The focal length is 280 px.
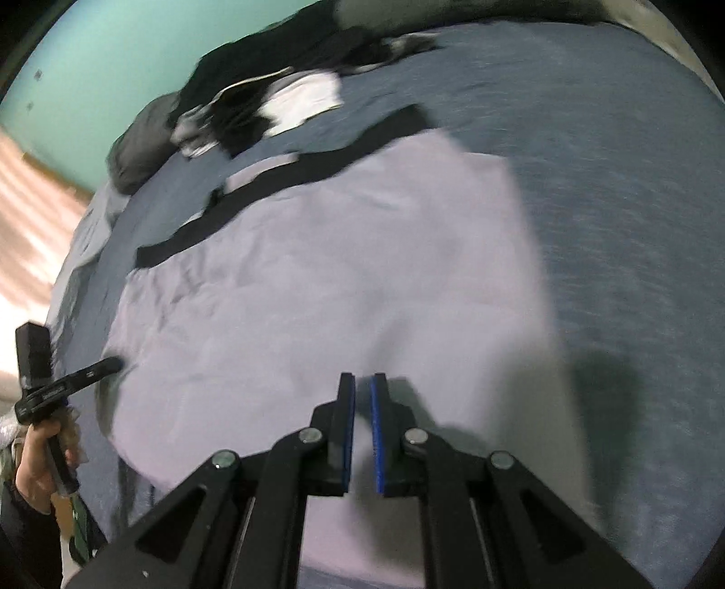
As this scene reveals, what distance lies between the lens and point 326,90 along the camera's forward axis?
33.8 cm

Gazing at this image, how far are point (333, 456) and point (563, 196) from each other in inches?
7.62

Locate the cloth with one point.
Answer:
[340,271]

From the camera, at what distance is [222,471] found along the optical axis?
6.0cm

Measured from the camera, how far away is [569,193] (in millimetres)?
135

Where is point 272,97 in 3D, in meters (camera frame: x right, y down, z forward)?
(-0.167, -0.400, 0.395)

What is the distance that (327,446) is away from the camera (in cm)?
7.8

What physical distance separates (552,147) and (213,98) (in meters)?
0.625

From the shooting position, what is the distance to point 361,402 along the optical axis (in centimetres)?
13.4

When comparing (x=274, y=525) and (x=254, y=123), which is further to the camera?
(x=254, y=123)

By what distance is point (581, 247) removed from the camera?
12.3cm

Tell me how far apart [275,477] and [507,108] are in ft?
0.993

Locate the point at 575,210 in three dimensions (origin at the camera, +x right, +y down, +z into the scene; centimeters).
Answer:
(13.7, -6.3, 13.0)

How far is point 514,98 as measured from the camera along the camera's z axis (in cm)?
18.2

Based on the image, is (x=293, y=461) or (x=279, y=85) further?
(x=279, y=85)

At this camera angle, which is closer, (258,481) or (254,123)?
(258,481)

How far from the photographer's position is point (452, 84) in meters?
0.227
